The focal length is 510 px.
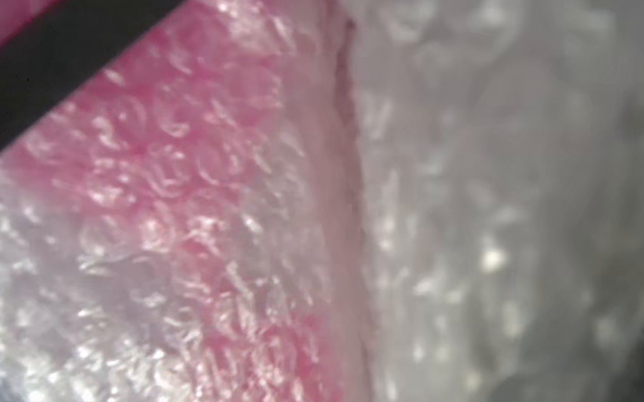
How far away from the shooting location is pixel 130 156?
0.293 feet

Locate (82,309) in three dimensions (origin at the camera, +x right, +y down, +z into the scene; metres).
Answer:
(-0.045, 0.020, 0.109)

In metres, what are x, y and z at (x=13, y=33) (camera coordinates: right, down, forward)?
(-0.036, -0.018, 0.071)

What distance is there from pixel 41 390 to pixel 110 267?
1.61 inches

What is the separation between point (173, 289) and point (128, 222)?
0.013 m

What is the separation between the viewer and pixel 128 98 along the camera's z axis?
0.274 ft

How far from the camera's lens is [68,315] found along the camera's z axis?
0.365 ft

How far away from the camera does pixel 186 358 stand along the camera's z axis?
0.349 feet

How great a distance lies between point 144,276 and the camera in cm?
10.1

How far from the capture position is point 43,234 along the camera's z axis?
0.335ft

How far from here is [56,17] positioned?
2.83 inches

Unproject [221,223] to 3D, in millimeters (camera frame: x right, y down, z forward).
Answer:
(-15, 4, 89)

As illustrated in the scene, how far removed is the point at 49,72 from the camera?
73 millimetres

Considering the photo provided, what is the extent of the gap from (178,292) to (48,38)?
0.146 feet

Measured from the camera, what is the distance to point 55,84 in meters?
0.073
